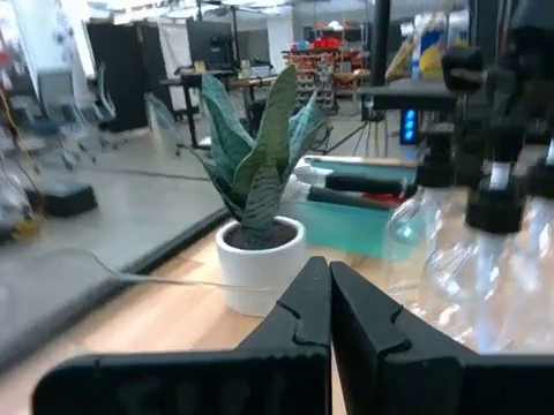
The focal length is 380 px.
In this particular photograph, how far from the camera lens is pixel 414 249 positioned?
26.8 centimetres

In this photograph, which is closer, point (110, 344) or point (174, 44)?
point (110, 344)

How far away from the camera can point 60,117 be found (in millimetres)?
4138

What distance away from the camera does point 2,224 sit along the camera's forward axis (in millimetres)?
2875

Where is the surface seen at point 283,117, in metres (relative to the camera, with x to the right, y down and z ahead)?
(0.006, -0.083, 0.342)

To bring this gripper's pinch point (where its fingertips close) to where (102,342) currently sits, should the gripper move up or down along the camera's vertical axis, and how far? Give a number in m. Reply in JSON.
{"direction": "down", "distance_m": 0.125}

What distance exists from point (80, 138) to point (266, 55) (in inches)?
91.49

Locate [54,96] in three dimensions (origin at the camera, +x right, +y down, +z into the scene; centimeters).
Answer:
(-234.0, -117.6, 407.0)

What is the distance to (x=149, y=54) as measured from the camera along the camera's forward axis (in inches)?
174.41

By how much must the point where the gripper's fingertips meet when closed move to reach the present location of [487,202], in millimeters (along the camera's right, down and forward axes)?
(105, -23, 99)

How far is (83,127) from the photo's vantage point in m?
4.28

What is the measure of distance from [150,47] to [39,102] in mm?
1317

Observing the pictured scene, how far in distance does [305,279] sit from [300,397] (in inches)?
2.14

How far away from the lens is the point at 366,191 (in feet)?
1.82

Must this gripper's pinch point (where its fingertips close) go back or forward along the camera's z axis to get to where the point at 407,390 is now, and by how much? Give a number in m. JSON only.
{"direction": "back", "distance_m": 0.060}

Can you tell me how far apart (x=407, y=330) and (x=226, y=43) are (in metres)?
4.49

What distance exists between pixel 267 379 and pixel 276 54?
481.2cm

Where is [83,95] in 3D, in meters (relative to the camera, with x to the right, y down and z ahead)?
(-2.109, -1.232, 4.206)

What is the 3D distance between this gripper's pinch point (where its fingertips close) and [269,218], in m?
0.29

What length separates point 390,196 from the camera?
1.741 ft

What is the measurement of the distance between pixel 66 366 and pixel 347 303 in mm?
54

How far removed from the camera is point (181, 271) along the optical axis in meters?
0.54

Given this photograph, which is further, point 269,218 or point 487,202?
point 269,218

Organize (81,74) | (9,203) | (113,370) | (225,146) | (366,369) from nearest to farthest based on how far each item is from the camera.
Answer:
(113,370)
(366,369)
(225,146)
(9,203)
(81,74)

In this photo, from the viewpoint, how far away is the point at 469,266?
0.23 metres

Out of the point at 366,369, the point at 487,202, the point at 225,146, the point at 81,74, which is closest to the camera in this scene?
the point at 366,369

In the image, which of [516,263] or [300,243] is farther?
[300,243]
